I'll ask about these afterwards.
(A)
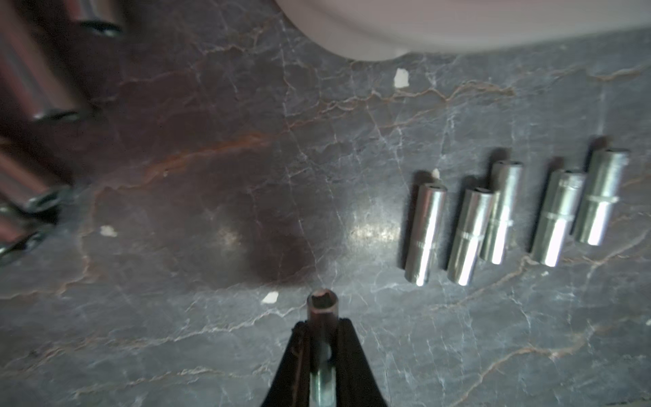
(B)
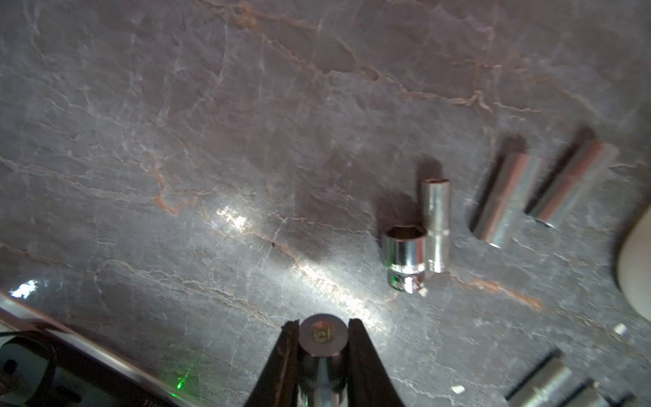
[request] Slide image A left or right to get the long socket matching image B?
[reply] left
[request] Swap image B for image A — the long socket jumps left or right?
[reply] right
